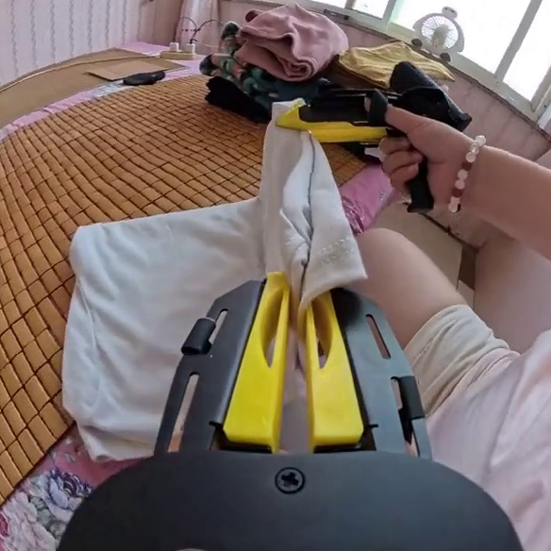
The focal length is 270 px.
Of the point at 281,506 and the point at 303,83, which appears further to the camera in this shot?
the point at 303,83

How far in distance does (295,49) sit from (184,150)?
460 millimetres

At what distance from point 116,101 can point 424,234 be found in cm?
199.2

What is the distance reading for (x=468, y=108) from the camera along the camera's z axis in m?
1.215

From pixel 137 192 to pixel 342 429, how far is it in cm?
60.5

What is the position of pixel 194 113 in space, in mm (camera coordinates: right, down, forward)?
(-290, -556, 802)

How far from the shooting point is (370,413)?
0.063 m

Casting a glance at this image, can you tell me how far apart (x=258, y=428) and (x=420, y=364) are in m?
0.311

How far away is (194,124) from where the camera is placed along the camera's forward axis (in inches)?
29.68

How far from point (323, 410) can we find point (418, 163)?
25.9 centimetres

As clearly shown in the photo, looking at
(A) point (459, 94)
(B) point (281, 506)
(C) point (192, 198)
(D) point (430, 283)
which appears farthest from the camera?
(A) point (459, 94)

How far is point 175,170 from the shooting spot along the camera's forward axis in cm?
59.2

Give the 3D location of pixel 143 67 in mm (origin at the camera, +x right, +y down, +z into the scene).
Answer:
(-760, -1135, 1101)

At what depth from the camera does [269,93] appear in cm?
77.8

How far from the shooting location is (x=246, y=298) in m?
0.103

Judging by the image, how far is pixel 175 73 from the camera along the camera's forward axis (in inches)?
43.08

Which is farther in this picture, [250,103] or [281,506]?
[250,103]

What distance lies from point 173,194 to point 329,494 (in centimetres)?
58.8

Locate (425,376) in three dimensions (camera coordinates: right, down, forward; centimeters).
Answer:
(18.6, 12.9, 28.7)

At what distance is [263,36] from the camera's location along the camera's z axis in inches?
24.69

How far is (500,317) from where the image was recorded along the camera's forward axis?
1.081 meters

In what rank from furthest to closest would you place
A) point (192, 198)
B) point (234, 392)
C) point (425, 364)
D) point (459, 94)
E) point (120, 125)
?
point (459, 94) → point (120, 125) → point (192, 198) → point (425, 364) → point (234, 392)
